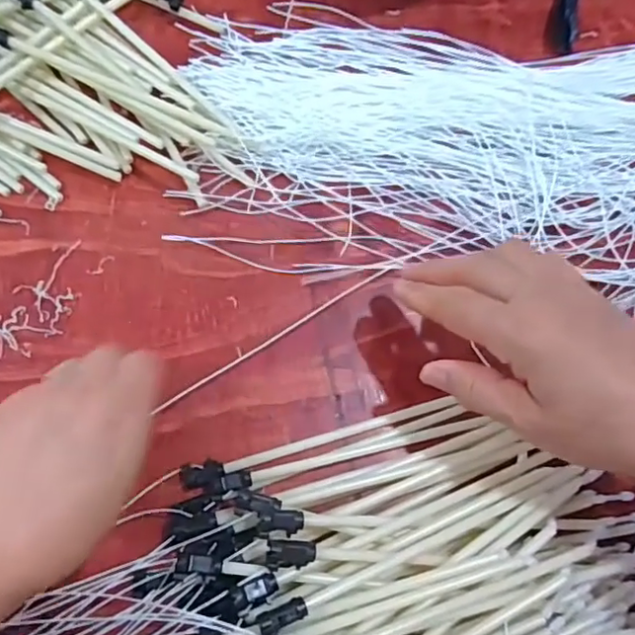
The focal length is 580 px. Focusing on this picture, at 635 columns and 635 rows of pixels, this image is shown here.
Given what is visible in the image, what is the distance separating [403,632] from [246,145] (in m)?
0.31

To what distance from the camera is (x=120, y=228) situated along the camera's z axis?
14.83 inches

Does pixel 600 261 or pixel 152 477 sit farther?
pixel 600 261

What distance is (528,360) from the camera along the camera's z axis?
0.26 m

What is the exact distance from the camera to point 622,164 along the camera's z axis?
0.42 m

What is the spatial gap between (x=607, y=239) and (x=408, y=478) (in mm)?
210

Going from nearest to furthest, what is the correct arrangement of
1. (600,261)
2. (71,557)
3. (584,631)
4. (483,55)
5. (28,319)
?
1. (71,557)
2. (584,631)
3. (28,319)
4. (600,261)
5. (483,55)

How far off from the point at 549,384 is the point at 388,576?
0.12m

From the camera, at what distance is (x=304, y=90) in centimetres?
40.3

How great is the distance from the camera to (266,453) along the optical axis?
0.33 meters

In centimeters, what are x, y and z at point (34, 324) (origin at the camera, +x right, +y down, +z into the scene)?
(-17.6, 0.5, 34.9)

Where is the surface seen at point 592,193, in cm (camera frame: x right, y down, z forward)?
(18.1, -8.0, 40.6)

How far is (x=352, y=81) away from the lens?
1.346ft

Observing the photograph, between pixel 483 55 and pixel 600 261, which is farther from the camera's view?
pixel 483 55

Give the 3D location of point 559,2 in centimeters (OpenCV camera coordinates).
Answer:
(17.7, -23.0, 46.7)

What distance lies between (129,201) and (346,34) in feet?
0.64

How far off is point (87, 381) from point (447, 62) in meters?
0.34

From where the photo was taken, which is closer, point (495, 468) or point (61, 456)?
point (61, 456)

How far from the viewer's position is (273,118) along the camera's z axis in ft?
1.30

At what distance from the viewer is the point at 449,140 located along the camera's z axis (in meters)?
0.40

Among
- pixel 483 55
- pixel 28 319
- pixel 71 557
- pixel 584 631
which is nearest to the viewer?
pixel 71 557

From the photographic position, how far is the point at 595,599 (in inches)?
12.09
